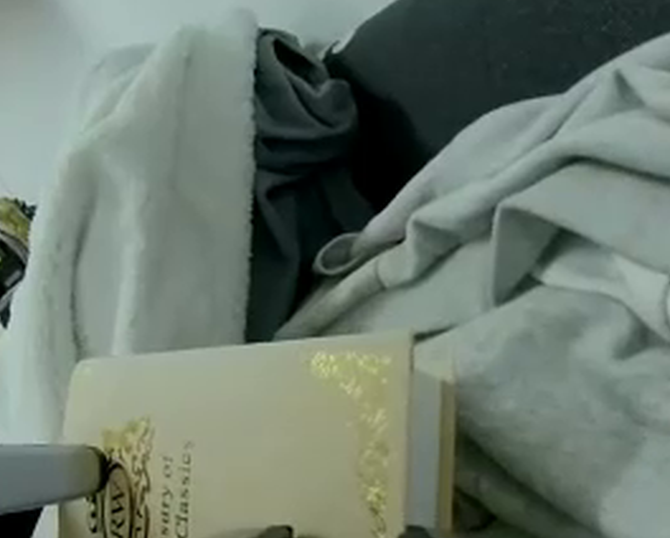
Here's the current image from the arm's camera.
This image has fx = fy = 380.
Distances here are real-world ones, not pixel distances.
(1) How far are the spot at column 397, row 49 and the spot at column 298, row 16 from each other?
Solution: around 28.1 cm
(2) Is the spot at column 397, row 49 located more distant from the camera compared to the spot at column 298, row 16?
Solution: no
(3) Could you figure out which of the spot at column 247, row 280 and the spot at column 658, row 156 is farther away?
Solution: the spot at column 247, row 280
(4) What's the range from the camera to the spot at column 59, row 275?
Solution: around 29.6 cm
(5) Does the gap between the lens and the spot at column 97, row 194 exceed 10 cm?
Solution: yes
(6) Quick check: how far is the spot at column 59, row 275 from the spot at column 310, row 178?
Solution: around 25.2 cm
